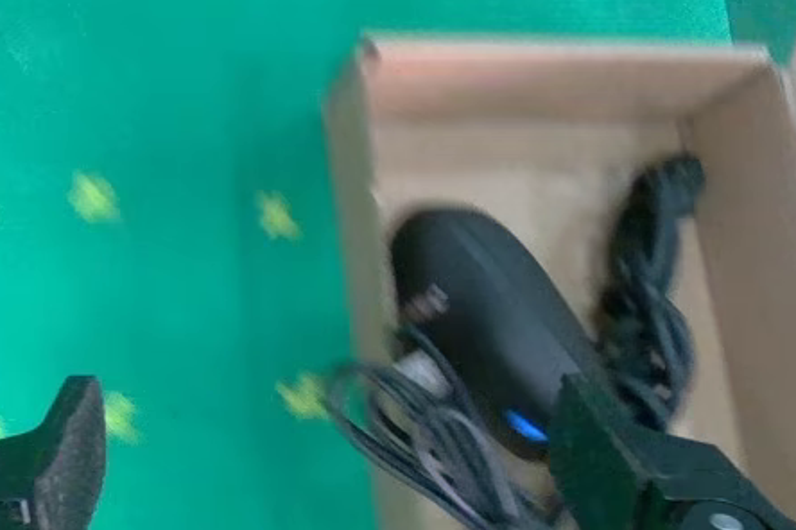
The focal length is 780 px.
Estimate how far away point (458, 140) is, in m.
0.313
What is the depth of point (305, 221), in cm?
30.0
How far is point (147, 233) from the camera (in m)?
0.279
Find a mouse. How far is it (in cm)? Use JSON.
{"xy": [475, 290], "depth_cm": 26.9}
